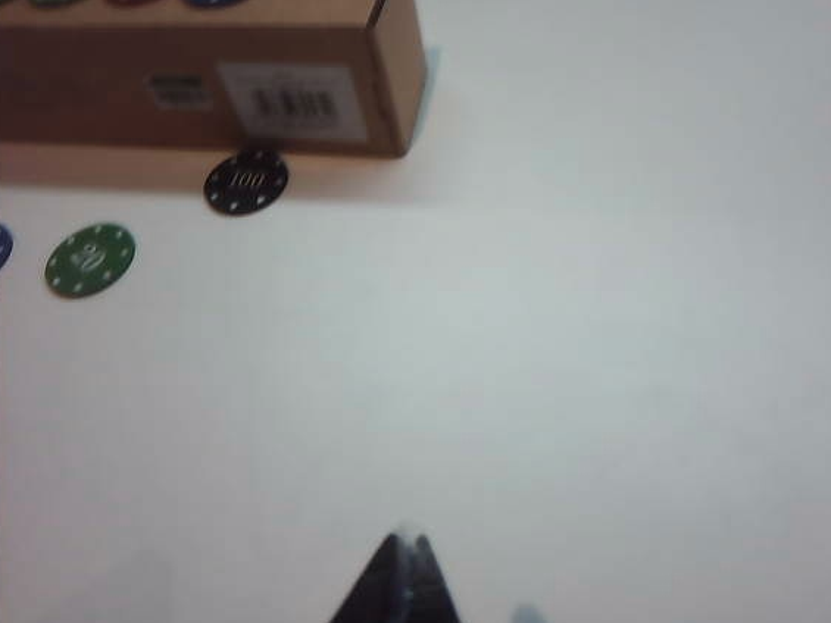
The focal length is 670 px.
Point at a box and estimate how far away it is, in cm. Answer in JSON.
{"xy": [78, 90], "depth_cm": 31.2}
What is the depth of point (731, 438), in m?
0.221
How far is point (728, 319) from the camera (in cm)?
24.6
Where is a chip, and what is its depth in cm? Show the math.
Location: (246, 182)
Edges: (209, 203), (284, 162)
Span in pixels = sqrt((284 - 209)^2 + (203 - 162)^2) = 85 px
Real span ≈ 3.9 cm
Distance = focal length * real span / span in pixels = 670 * 3.9 / 85 = 30.7 cm
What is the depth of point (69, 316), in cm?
28.0
